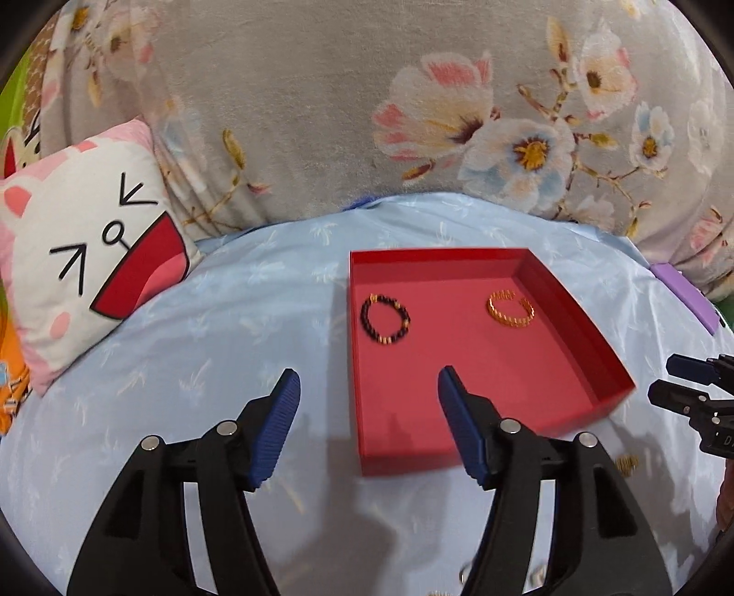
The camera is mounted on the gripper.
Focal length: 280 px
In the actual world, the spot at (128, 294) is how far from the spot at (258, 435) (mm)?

About 365mm, straight-line.

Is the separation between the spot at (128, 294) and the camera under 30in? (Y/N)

Y

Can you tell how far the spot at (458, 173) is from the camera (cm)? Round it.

That's 41cm.

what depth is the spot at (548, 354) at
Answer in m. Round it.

Close to 0.25m.

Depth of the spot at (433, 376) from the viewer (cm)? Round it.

I'd estimate 24cm.

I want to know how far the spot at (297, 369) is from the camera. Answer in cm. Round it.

Approximately 25cm.

